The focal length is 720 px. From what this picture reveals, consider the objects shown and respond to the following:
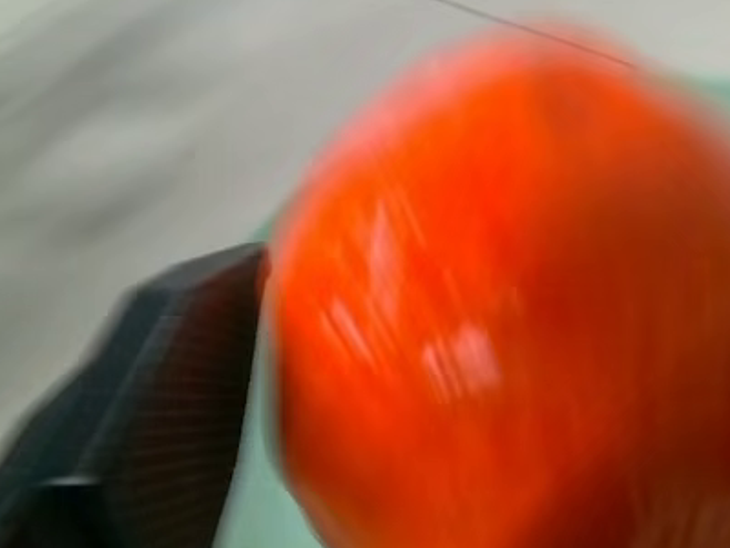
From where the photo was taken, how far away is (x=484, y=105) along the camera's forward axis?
0.243 ft

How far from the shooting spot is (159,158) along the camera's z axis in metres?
0.301

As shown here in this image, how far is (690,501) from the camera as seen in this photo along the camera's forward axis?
0.066 m

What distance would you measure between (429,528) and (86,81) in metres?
0.372

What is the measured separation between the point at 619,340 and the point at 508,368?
1.0 cm

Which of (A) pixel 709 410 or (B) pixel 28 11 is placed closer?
(A) pixel 709 410

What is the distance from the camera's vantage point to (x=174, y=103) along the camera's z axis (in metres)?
0.330

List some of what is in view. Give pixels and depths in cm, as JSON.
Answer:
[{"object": "fruit", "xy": [550, 340], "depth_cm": 6.3}]

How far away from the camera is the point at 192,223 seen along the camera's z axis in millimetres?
261

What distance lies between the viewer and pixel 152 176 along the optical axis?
0.964ft

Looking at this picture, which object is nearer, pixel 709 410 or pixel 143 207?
pixel 709 410

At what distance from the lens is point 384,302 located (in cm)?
6.9

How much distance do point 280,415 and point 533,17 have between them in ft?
0.770

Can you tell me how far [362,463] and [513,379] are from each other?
0.058 feet

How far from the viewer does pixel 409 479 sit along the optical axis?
0.221 feet

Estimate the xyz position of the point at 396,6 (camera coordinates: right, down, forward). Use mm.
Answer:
(14, -120, 316)

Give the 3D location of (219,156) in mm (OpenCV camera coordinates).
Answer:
(-56, -46, 284)
